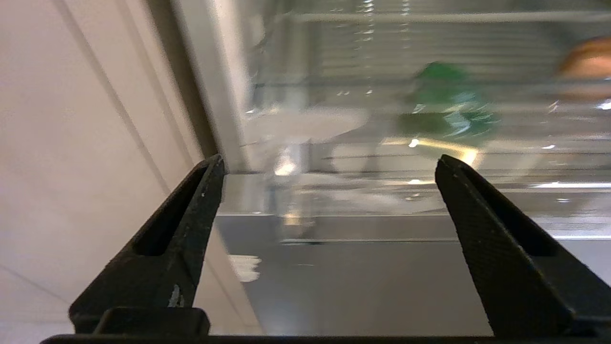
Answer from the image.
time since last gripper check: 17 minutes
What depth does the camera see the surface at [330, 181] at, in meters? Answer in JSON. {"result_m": 0.368}
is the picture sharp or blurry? it's pretty blurry, especially around the things behind the gripper.
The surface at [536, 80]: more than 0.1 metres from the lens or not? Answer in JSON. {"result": true}
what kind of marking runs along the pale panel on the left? thin straight lines
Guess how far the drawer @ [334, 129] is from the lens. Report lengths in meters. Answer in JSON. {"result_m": 0.353}
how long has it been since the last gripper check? it's been 17 minutes since the last gripper check.
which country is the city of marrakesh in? marrakesh is in morocco.
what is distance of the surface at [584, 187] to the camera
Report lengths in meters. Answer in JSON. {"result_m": 0.360}
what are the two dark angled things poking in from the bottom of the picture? they look like the fingers of the gripper that the camera is mounted on.
